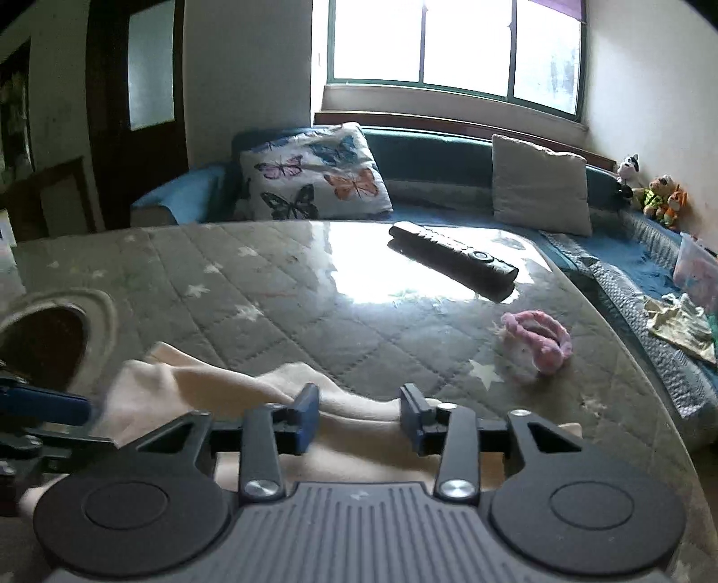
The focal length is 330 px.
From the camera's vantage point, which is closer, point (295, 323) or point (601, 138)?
point (295, 323)

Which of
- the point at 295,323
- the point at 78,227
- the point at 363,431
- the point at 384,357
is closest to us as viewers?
the point at 363,431

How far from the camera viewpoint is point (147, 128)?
1688mm

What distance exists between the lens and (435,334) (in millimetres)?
257

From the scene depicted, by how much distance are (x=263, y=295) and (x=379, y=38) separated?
2.524 metres

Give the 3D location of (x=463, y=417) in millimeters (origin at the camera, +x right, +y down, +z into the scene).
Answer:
(29, 30, 86)

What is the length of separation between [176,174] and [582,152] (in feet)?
9.277

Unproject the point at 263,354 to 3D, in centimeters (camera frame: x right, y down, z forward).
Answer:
(-6.9, 3.1, 23.2)

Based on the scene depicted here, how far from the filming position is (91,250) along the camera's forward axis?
0.397 meters

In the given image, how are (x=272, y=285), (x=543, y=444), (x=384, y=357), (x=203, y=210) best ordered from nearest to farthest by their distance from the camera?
(x=543, y=444), (x=384, y=357), (x=272, y=285), (x=203, y=210)

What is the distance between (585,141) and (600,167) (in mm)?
436

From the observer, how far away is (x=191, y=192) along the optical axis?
1222 mm

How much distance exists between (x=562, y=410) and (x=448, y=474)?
180 mm

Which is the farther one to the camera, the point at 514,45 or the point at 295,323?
the point at 514,45

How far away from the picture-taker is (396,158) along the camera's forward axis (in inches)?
61.31

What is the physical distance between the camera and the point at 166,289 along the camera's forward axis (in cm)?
30.1

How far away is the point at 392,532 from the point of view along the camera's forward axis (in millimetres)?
46

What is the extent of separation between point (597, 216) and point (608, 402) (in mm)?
1892

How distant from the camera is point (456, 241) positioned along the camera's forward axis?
365 millimetres

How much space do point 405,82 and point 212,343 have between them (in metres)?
2.506

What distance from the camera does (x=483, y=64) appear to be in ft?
6.162

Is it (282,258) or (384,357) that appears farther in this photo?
(282,258)

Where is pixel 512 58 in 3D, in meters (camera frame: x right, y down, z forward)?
(1.177, -1.947, 1.802)
